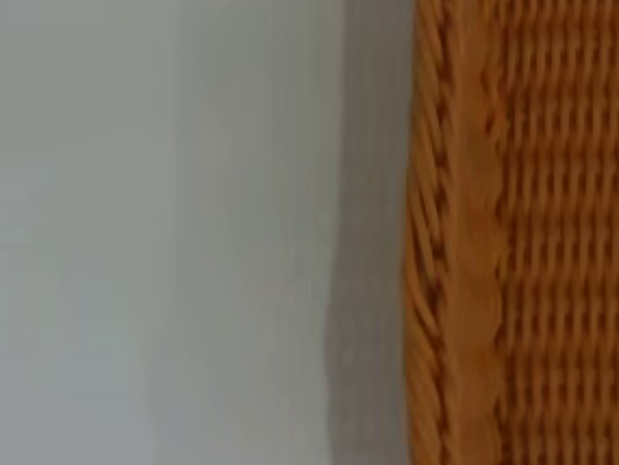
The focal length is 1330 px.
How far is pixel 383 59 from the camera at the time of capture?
478 mm

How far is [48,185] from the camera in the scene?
0.452 m

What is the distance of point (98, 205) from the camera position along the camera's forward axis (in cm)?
45.2

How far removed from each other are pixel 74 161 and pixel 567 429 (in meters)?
0.188

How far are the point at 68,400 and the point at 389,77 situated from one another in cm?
16.0

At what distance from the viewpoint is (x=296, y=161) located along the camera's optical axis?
0.464 meters

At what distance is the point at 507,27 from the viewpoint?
0.476m

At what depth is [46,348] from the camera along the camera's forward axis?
436 millimetres

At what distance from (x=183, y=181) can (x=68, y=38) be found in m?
0.066

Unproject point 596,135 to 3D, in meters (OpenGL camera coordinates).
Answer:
(0.098, 0.033, -0.462)

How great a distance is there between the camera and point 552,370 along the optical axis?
1.428ft

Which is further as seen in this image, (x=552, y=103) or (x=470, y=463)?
(x=552, y=103)

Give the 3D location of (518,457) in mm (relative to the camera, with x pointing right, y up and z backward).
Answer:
(67, -72, -426)

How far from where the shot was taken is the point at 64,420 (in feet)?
1.409

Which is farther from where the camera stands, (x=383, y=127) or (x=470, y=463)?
(x=383, y=127)

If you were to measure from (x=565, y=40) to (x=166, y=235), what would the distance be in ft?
0.513

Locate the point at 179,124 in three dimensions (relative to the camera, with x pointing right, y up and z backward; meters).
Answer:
(-0.045, 0.037, -0.463)

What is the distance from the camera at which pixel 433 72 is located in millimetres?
378

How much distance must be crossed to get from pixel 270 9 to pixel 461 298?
0.518ft

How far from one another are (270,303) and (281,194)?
0.128 feet

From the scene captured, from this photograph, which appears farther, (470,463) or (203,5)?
(203,5)
